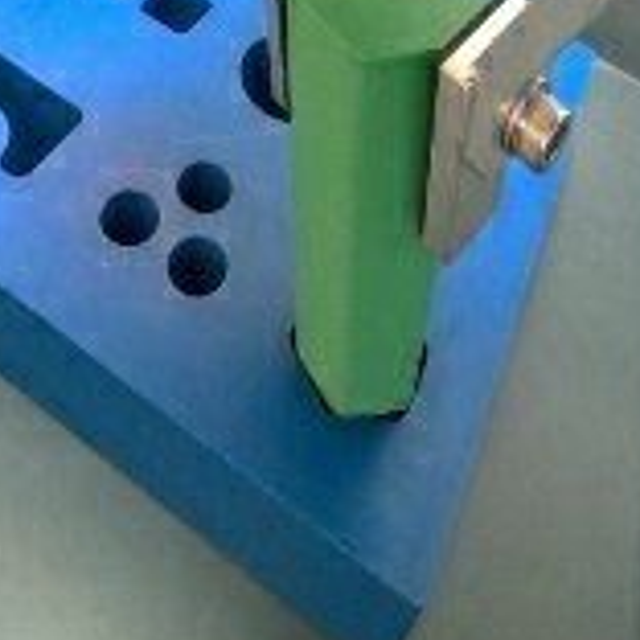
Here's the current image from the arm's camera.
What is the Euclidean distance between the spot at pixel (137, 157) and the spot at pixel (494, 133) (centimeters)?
I'd say 14.5 centimeters.

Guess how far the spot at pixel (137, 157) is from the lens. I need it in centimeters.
It's 22.3 centimeters away.

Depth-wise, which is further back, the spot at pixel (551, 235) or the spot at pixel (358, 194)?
Farther: the spot at pixel (551, 235)

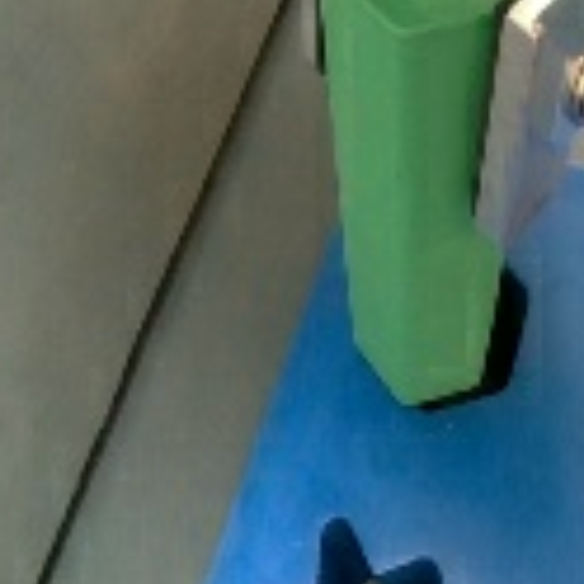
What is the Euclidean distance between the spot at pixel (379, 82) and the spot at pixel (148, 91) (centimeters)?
I'd say 18.8 centimeters.

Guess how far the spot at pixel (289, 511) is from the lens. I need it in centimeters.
It's 19.6 centimeters away.

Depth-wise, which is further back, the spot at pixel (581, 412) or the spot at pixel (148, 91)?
Farther: the spot at pixel (148, 91)

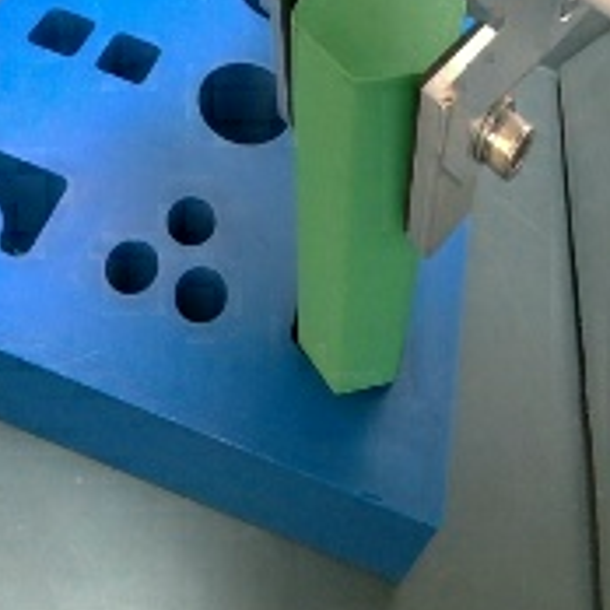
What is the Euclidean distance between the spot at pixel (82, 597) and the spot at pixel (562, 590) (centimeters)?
I'd say 18.5 centimeters.

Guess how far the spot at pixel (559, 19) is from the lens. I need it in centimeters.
It's 9.1 centimeters away.

